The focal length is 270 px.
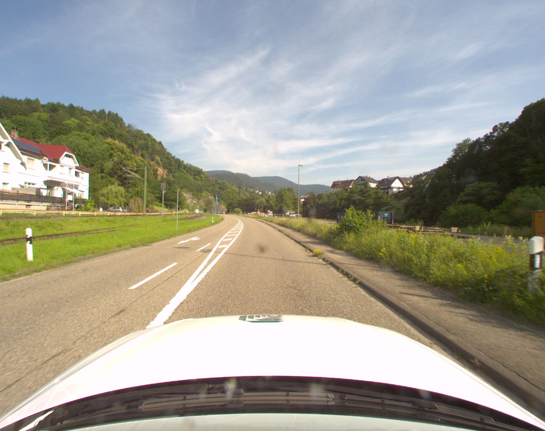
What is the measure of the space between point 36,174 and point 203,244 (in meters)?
42.0

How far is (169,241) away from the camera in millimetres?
15840

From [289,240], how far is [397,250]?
28.9 ft

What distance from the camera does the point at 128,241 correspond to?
13.6 metres

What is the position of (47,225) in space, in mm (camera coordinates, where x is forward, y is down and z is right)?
(18696, 725, -16646)

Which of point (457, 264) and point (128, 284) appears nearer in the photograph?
point (457, 264)

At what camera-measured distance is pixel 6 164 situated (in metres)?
33.8

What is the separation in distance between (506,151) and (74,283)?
351 ft

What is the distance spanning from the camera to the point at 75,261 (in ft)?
28.5

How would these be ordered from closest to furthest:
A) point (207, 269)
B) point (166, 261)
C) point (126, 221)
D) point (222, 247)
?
1. point (207, 269)
2. point (166, 261)
3. point (222, 247)
4. point (126, 221)

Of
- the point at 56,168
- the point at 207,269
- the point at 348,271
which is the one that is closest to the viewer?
the point at 348,271

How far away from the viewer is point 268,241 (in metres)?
15.3

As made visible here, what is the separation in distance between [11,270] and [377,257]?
33.7ft

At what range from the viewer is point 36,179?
1532 inches

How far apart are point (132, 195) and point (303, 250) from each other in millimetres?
72752

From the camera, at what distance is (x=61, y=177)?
142ft

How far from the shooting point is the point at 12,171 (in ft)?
114

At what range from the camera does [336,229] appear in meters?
14.7

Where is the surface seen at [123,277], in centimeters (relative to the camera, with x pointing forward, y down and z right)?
(645, 154, -375)

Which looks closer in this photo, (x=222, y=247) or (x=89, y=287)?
(x=89, y=287)

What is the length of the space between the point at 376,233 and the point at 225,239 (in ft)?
31.1

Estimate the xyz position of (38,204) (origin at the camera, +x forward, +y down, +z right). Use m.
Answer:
(35.73, -1.50, -33.24)
